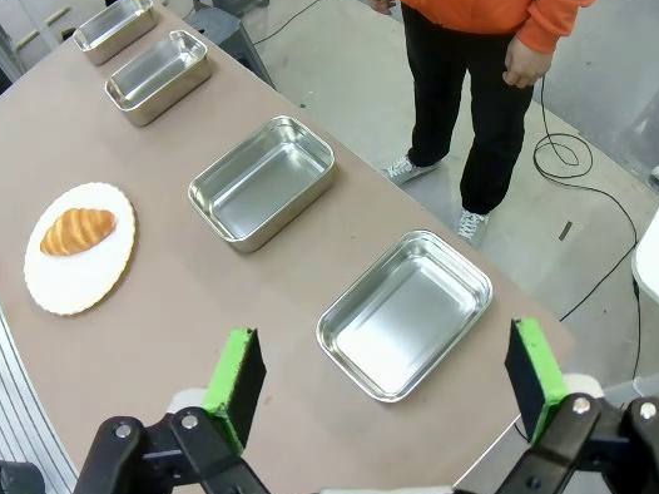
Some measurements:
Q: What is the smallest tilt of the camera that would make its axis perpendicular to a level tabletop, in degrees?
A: 25 deg
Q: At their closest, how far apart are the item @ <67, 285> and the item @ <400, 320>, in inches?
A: 11.8 in
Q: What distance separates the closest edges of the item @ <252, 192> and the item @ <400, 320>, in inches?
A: 4.9 in
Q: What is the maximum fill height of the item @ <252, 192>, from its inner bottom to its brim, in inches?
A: 2.0 in
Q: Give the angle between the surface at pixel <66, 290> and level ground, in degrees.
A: 7 deg
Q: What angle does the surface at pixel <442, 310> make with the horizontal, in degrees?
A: 1 deg
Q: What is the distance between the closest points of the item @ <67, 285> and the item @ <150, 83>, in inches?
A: 4.6 in
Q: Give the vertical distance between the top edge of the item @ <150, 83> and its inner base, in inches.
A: 1.9 in
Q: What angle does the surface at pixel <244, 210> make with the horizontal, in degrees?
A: 2 deg
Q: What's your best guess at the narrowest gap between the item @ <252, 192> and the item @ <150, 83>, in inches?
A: 7.5 in
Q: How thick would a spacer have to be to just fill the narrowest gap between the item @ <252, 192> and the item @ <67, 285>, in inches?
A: 4.2 in
